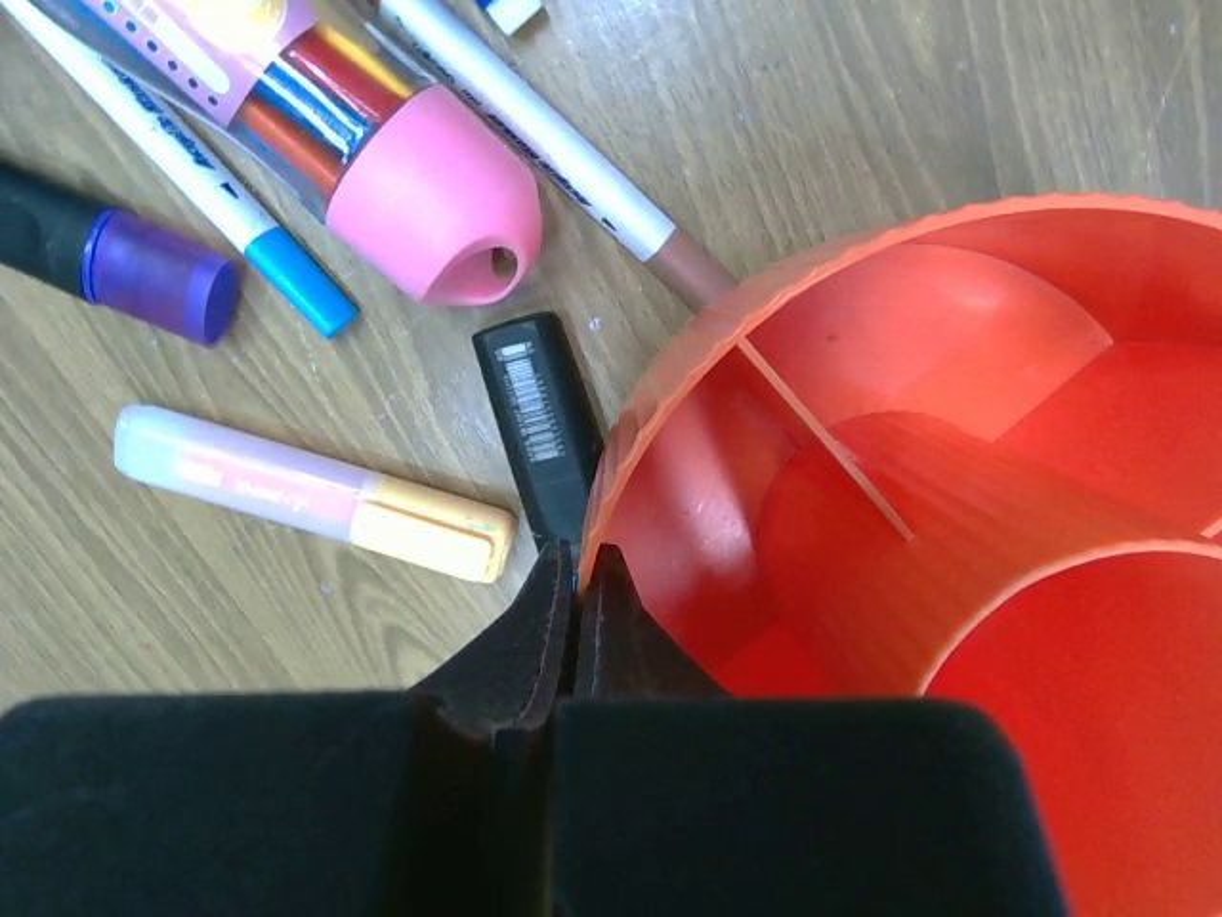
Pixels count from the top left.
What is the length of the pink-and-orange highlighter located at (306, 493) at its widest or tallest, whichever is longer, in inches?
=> It measures roughly 4.6 inches.
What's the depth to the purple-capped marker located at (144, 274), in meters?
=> Around 0.192 meters.
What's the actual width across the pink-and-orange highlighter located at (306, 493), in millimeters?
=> It measures about 22 millimeters.
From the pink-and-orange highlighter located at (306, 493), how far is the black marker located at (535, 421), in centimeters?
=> 7.1 centimeters or so.
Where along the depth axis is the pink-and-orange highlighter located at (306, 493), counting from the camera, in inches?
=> 8.5 inches from the camera.
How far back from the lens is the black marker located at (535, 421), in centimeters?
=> 20.4 centimeters, roughly.
